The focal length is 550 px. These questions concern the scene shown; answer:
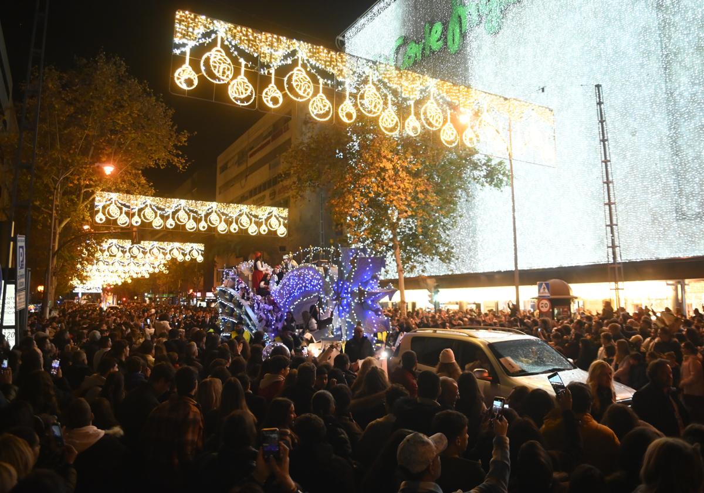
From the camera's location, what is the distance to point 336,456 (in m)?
3.87

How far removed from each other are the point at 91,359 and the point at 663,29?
24854 mm

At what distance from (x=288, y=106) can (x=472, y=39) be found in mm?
26473

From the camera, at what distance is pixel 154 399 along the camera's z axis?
5.21 m

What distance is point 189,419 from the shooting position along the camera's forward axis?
13.9 feet

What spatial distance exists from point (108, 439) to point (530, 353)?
623 cm

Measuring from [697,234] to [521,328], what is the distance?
39.9 feet

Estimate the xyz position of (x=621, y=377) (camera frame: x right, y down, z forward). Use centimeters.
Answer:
(394, 191, 799)

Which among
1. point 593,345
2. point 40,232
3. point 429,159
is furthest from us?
point 40,232

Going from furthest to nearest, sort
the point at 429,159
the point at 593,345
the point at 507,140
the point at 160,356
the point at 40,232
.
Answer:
1. the point at 40,232
2. the point at 429,159
3. the point at 507,140
4. the point at 593,345
5. the point at 160,356

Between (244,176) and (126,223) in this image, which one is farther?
(244,176)

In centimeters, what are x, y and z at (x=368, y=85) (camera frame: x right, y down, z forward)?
(49, -475, 1611)

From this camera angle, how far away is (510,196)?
32.4 meters

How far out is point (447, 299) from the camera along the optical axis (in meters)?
35.7

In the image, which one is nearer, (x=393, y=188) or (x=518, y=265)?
(x=393, y=188)

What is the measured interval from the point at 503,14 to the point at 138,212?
24323 millimetres

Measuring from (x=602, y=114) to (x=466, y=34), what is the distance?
1410cm

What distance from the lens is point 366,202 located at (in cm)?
2630

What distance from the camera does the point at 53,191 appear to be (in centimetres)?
2636

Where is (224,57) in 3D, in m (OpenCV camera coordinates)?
(-3.22, -4.80, 13.86)

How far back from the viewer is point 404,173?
25.4 m

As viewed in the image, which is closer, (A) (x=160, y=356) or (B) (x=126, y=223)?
(A) (x=160, y=356)

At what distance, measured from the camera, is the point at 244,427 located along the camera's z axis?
358 cm
